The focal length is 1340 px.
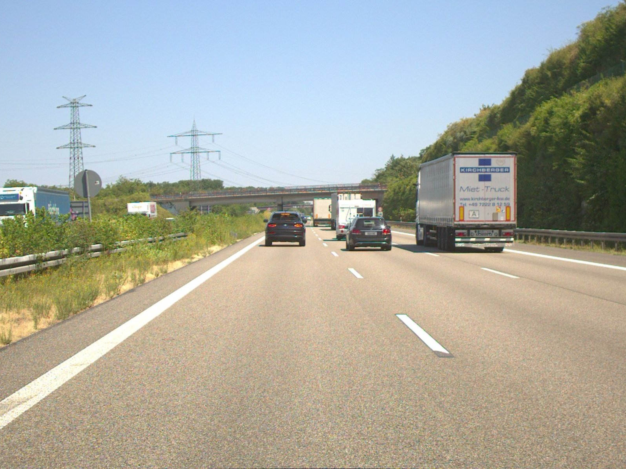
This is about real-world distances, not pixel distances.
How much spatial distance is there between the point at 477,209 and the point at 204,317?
111 ft

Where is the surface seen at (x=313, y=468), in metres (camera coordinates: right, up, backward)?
(0.00, -1.40, -8.08)

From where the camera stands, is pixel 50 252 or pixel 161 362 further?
pixel 50 252

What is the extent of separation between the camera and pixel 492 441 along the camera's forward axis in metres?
9.07

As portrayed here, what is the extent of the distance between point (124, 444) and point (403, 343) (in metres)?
7.53

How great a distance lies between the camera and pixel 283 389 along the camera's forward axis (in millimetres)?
11767

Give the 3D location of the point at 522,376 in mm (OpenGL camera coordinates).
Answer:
(1977, -1336, -12678)

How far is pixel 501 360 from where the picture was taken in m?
14.1

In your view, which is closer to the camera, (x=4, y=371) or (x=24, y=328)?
(x=4, y=371)

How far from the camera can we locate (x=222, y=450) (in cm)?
874

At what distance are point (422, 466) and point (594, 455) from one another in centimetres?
127

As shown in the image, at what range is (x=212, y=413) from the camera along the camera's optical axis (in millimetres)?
10368

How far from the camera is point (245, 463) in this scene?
27.0 ft

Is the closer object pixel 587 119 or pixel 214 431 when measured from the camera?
pixel 214 431

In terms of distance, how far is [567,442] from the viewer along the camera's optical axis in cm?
905

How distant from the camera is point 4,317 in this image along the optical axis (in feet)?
60.4

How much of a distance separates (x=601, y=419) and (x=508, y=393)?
150 centimetres

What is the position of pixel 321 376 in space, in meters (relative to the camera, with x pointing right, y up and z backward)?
(0.08, -1.33, -12.67)

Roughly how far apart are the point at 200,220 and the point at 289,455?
55.1 metres

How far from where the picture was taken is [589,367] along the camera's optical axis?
44.2ft

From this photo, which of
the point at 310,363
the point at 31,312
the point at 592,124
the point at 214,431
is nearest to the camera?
the point at 214,431

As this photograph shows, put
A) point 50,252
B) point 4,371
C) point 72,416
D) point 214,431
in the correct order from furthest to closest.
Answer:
1. point 50,252
2. point 4,371
3. point 72,416
4. point 214,431

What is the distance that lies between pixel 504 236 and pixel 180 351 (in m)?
39.1
